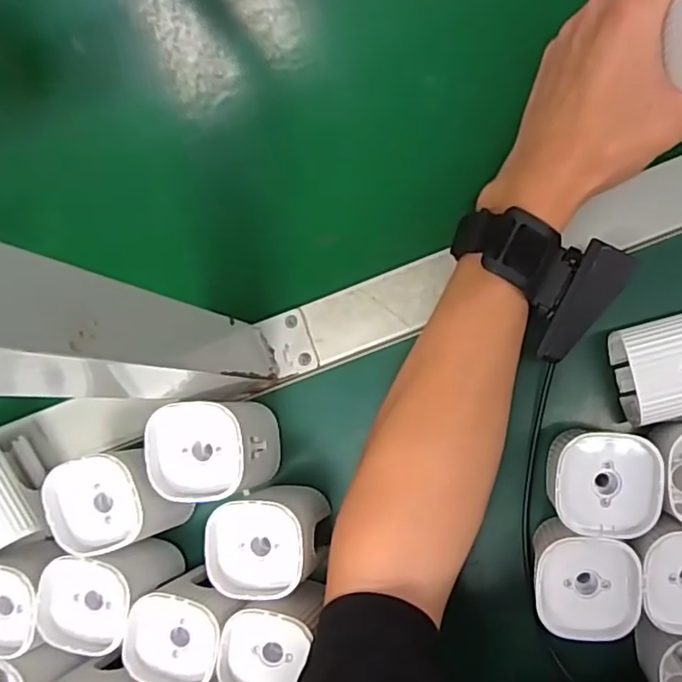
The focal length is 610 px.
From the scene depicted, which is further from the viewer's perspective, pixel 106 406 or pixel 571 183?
pixel 106 406

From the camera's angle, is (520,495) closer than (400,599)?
No

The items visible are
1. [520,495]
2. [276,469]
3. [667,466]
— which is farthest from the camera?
[276,469]

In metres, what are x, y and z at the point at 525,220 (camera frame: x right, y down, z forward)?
(0.095, -0.060, 0.314)

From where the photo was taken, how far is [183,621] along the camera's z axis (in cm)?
35.3

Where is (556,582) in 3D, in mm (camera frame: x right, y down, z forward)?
(114, 128, 299)

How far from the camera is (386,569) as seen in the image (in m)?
0.302

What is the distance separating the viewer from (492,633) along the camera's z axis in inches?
12.89

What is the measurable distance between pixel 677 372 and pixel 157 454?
0.935 ft

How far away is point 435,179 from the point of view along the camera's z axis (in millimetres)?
428

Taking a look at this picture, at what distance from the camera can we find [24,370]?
1.266 ft

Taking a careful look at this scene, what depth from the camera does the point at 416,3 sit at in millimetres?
410

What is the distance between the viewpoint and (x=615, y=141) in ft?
1.014

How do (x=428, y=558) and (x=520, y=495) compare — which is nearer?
(x=428, y=558)

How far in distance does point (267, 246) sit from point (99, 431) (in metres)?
0.165

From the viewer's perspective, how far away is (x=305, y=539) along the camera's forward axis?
33.7 centimetres

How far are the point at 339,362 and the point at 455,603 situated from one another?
0.546ft

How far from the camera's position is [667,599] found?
0.281 meters

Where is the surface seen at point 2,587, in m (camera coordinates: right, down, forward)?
(-0.199, 0.148, 0.385)

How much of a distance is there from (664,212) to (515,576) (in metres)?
0.236

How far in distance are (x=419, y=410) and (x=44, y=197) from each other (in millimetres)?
314

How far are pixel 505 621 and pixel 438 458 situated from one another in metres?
0.116

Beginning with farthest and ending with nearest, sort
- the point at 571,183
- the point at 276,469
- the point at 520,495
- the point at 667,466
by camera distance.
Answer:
the point at 276,469, the point at 520,495, the point at 571,183, the point at 667,466
